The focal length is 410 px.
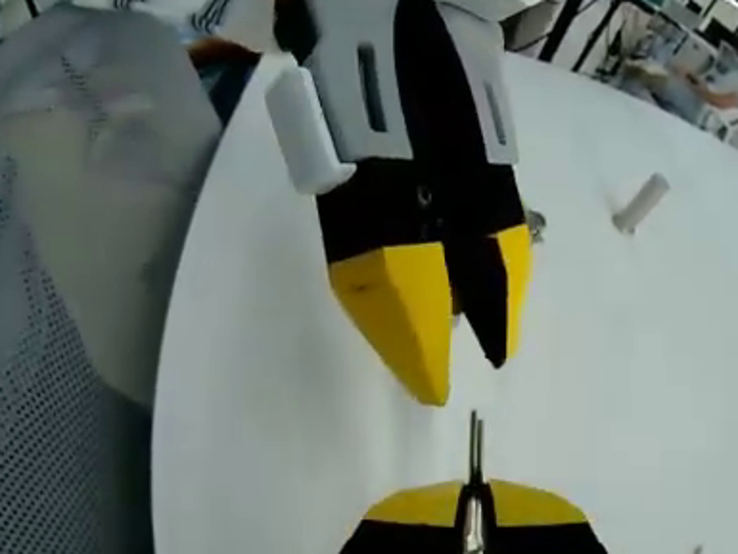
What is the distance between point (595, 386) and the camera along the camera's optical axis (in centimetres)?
21.9

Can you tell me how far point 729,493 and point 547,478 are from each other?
16.7 cm

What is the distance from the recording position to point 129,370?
0.202 metres

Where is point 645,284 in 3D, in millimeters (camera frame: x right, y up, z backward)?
(225, -3, -280)

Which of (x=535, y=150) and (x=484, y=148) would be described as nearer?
(x=484, y=148)

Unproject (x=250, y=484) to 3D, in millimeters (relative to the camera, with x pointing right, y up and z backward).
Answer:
(-60, -93, -167)

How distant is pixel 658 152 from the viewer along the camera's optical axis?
1.450 feet

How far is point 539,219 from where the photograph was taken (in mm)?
204

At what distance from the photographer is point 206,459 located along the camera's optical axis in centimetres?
17.1

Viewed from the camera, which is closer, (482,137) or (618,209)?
(482,137)

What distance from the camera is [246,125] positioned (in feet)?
1.031

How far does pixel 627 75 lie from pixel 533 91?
1957 mm

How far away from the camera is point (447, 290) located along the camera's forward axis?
103 millimetres

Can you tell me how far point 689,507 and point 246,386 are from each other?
282 millimetres

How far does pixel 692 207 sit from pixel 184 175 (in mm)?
536

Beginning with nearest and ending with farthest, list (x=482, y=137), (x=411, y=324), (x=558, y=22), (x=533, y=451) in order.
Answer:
(x=411, y=324)
(x=482, y=137)
(x=533, y=451)
(x=558, y=22)

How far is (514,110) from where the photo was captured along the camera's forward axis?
0.403 metres
